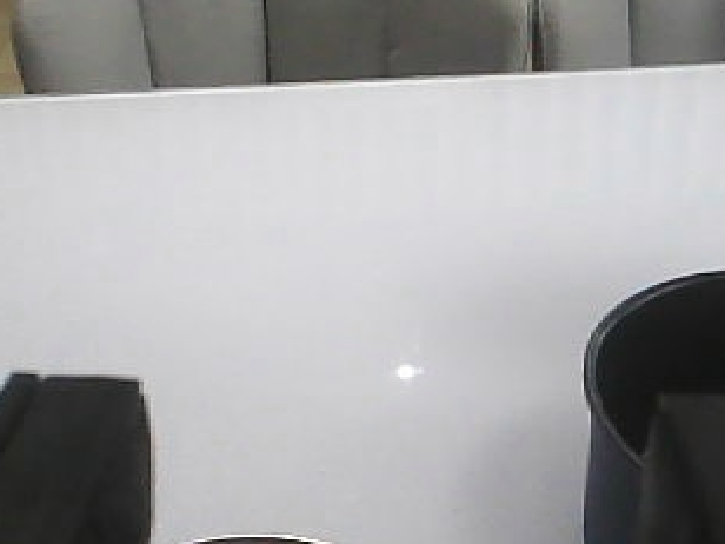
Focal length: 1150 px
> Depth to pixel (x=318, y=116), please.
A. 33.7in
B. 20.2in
A
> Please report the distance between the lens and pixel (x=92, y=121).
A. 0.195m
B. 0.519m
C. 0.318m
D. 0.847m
D
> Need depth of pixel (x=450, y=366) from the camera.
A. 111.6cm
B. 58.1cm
B
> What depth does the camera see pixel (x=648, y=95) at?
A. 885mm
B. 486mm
A
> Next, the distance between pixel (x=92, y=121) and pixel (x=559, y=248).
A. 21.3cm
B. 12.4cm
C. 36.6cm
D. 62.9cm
C
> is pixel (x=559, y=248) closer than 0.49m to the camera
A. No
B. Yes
A
